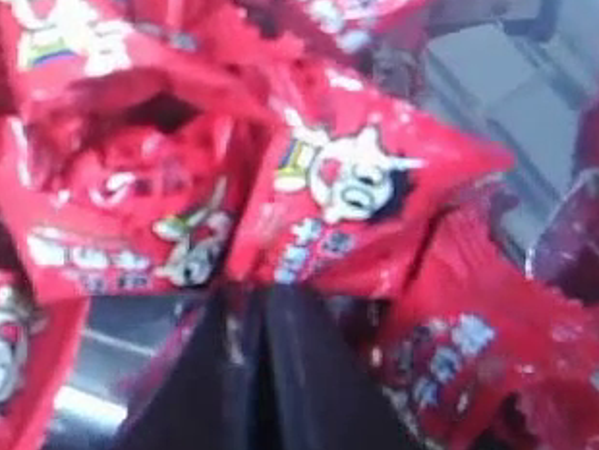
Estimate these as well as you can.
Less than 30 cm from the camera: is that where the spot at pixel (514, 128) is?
Yes.

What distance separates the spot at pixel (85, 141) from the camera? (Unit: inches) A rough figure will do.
4 in.

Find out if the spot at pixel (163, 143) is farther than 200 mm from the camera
No.

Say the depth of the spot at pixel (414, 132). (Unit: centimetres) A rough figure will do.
10 cm.

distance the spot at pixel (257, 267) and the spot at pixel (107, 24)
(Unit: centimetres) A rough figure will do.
3 cm.

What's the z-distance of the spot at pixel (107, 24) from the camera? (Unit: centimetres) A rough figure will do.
10 cm.

